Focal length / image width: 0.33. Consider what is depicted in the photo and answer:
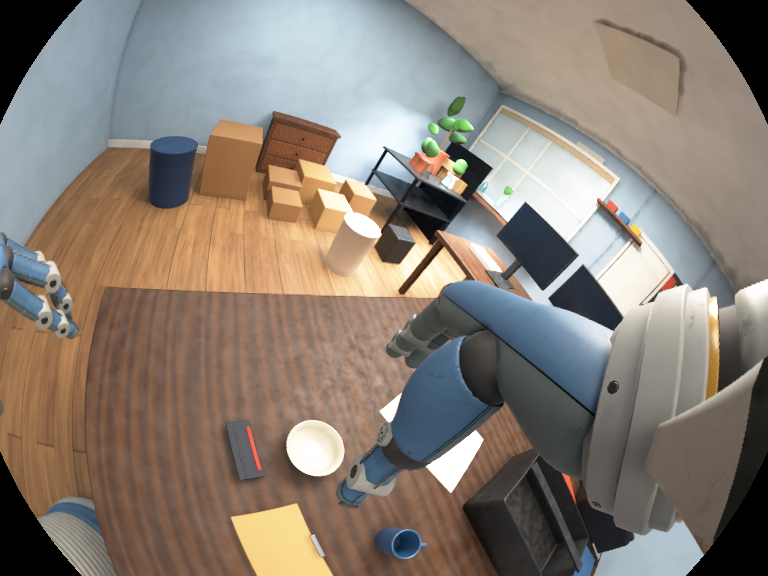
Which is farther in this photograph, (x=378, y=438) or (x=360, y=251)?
(x=360, y=251)

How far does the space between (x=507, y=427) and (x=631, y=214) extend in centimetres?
297.2

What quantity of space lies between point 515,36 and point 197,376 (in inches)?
131.22

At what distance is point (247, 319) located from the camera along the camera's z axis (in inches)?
24.61

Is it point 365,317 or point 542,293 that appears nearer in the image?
point 365,317

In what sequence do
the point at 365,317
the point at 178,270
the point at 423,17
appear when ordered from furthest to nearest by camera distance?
the point at 423,17 → the point at 178,270 → the point at 365,317

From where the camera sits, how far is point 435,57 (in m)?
2.399

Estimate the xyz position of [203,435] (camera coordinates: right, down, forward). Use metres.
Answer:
(-0.381, 0.311, 0.369)

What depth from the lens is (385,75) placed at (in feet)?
8.127

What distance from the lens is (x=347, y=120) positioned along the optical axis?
2857 millimetres

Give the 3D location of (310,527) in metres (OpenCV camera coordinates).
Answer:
(-0.155, 0.506, 0.343)

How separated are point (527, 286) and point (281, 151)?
11.751 feet

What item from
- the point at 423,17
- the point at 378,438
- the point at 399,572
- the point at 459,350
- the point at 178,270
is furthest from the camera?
the point at 423,17

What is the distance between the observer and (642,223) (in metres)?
1.729

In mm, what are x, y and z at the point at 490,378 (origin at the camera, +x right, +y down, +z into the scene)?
(46, 39, 98)

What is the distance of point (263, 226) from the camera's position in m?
2.036

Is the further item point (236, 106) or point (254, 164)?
point (236, 106)

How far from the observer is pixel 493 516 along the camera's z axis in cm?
42.9

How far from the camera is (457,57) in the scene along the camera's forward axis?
8.030ft

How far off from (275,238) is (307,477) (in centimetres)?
196.0

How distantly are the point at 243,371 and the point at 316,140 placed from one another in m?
2.935

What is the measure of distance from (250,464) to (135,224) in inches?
81.28

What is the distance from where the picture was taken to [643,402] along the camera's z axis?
33 mm
